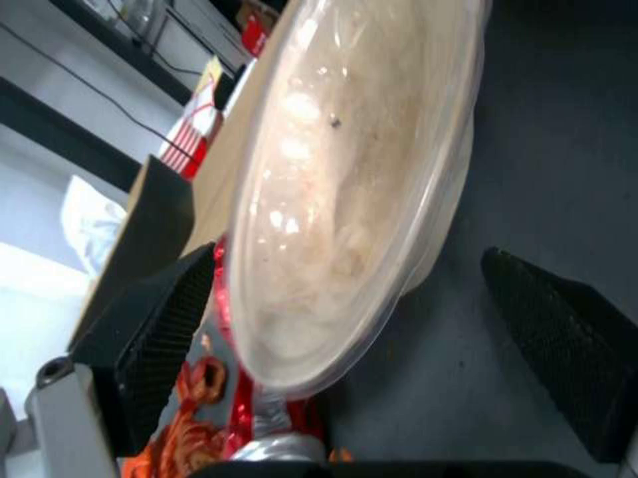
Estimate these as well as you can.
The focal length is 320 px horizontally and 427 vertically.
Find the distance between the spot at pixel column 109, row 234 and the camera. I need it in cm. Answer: 47.8 centimeters
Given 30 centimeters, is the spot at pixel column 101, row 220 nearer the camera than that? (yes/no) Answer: no
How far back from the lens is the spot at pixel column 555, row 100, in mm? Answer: 163 millimeters
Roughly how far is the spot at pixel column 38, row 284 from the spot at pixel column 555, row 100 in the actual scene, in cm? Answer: 67.6 centimeters
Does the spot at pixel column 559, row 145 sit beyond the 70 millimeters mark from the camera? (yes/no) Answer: yes
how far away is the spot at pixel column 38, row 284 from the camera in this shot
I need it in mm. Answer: 510 millimeters
